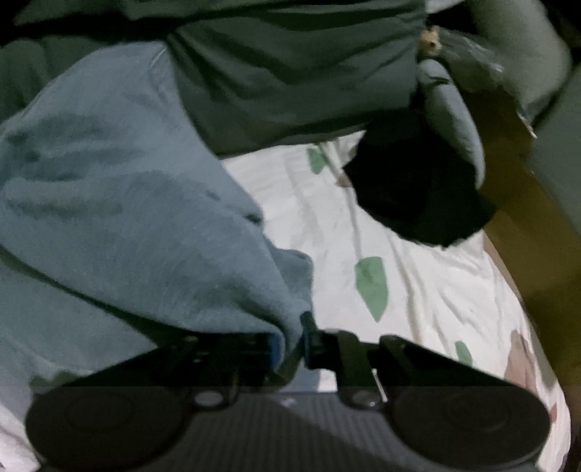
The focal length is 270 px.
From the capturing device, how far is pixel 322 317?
264mm

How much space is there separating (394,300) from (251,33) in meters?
0.361

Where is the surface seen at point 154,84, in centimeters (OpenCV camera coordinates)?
(-9.7, -12.6, 14.6)

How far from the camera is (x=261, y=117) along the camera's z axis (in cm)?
32.7

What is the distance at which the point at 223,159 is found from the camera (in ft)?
1.140

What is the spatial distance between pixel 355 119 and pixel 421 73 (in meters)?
0.177

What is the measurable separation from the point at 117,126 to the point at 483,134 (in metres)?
0.736

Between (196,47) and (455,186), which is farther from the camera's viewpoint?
(455,186)

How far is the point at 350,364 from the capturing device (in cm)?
7.5

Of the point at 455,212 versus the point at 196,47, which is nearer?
the point at 196,47

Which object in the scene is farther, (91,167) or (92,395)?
(91,167)

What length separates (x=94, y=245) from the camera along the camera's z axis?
0.103 m

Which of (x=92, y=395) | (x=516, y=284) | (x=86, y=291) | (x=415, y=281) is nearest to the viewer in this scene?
(x=92, y=395)

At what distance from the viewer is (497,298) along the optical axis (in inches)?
15.88

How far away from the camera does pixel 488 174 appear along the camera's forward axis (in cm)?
52.5

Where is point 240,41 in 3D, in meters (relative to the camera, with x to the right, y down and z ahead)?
(-0.056, -0.249, 0.230)

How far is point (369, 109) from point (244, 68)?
218 millimetres

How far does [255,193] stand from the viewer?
329 millimetres

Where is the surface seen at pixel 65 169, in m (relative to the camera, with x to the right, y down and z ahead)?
(-0.122, -0.048, 0.103)

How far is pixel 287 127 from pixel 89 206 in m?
0.324

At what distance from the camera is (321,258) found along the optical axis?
0.303 meters

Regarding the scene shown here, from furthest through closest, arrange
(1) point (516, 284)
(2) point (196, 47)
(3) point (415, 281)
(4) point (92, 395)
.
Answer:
(1) point (516, 284)
(3) point (415, 281)
(2) point (196, 47)
(4) point (92, 395)

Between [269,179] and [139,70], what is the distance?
232mm
